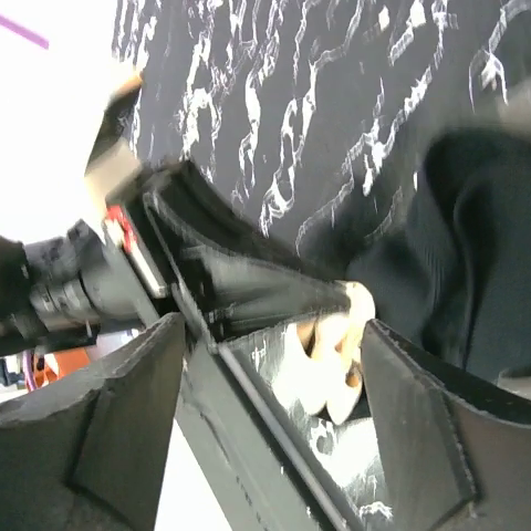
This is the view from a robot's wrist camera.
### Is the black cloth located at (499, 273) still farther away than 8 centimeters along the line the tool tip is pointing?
No

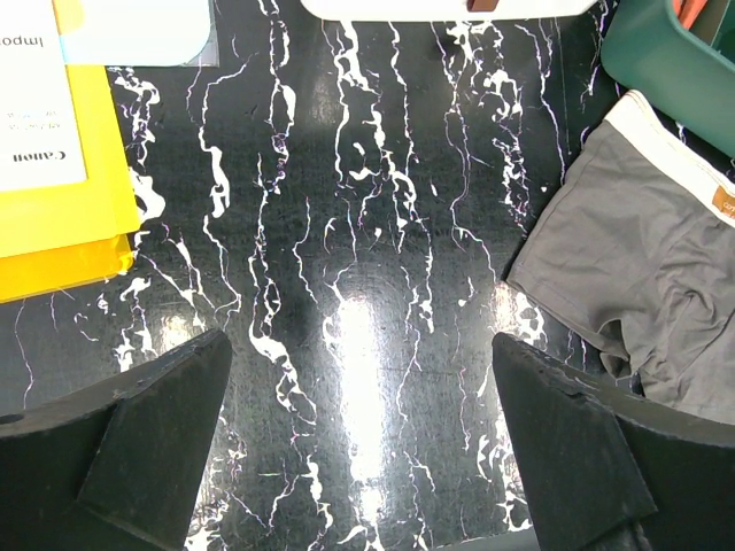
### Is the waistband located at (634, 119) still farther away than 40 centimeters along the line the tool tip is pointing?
No

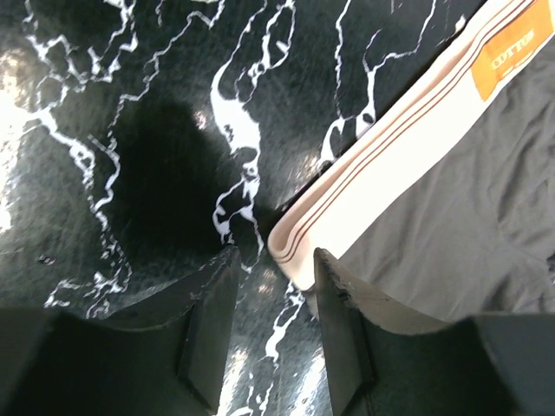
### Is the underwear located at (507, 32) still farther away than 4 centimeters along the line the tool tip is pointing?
Yes

